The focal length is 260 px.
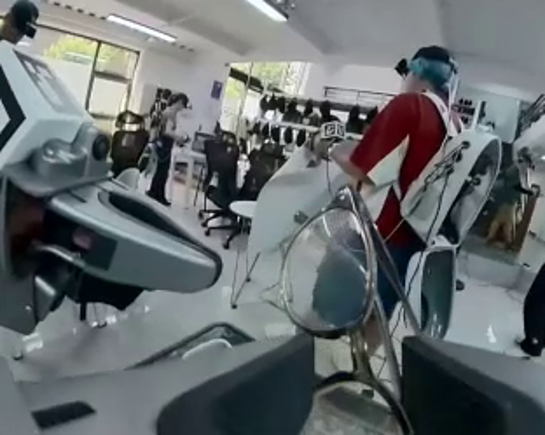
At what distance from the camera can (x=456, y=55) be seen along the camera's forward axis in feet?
8.13

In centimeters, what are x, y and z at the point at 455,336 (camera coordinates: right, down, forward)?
(132.6, 94.6, 157.7)

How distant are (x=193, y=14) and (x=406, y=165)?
15.126 ft

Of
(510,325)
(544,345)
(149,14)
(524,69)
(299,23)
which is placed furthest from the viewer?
(149,14)

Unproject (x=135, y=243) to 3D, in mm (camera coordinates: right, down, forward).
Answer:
(-74, 14, 142)

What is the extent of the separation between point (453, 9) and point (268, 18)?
2.56m

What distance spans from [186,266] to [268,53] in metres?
5.36

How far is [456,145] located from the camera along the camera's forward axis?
66.5 cm

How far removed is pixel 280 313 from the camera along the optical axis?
1.85m

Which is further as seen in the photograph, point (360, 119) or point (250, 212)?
point (360, 119)

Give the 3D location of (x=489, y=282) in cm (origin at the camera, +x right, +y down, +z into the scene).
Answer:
(261.9, 85.7, 246.7)

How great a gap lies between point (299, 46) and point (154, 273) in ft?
16.15

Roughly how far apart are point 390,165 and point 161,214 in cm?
74.9

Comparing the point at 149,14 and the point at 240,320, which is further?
the point at 149,14

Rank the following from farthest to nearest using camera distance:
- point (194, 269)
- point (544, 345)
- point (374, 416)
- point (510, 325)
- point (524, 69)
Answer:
1. point (524, 69)
2. point (510, 325)
3. point (544, 345)
4. point (374, 416)
5. point (194, 269)

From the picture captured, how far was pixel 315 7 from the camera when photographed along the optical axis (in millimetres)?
2703

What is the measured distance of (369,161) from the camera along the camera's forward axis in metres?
0.78

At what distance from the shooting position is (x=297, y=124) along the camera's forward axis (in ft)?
11.91

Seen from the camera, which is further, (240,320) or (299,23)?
(299,23)

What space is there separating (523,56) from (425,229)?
3.15 metres

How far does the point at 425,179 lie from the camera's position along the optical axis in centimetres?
72.8

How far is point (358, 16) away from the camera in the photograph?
2557mm

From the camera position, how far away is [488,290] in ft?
7.46
